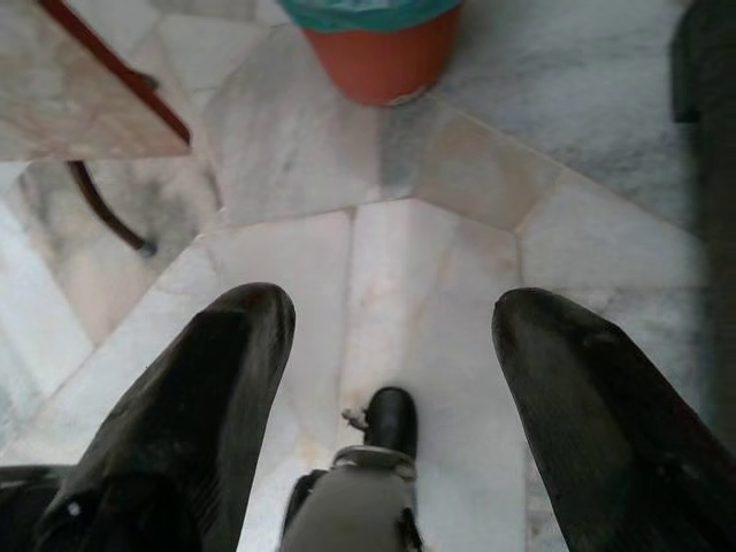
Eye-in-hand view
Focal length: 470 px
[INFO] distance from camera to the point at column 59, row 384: 71.1 cm
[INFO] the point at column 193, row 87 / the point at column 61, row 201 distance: 29.1 cm
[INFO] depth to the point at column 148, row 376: 6.6 cm
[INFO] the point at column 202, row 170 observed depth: 72.8 cm
